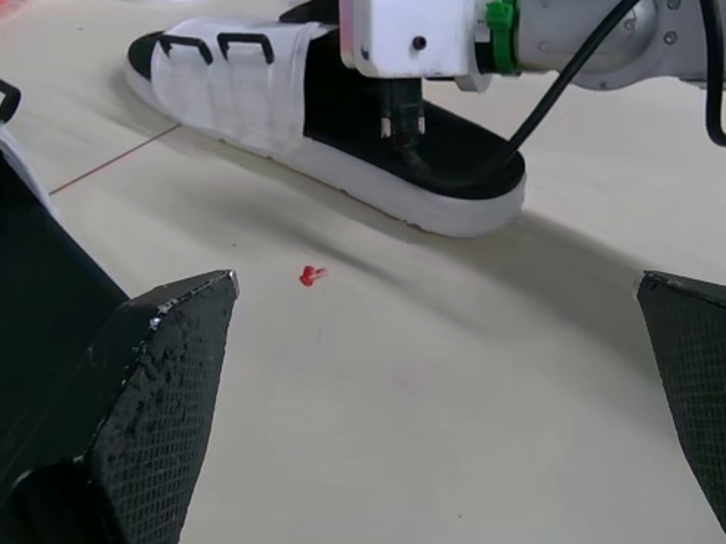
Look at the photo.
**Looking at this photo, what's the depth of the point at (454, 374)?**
Approx. 23.2 centimeters

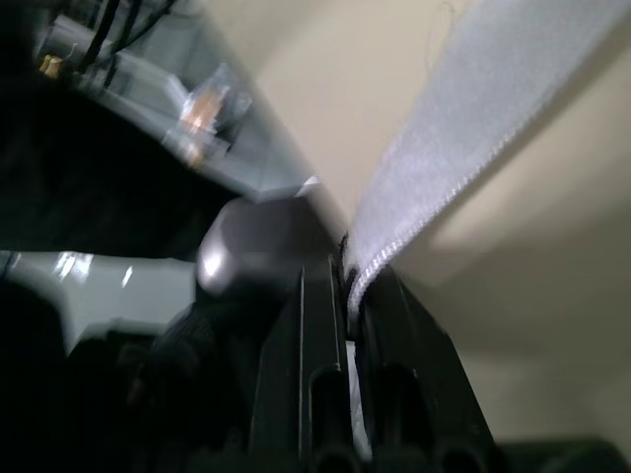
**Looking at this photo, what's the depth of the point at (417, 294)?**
Approx. 8.9 centimeters

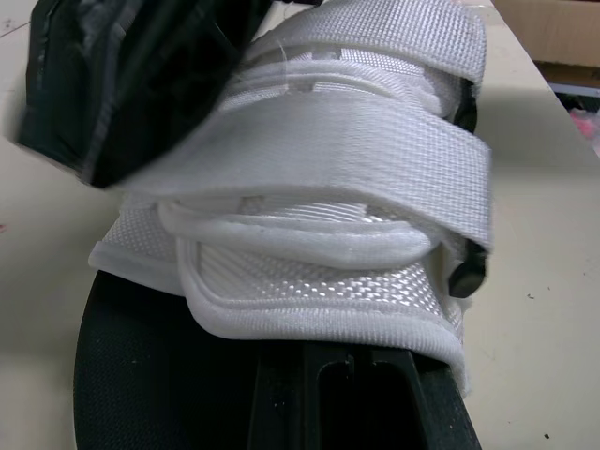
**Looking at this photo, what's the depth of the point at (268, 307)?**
Approx. 6.1 centimeters

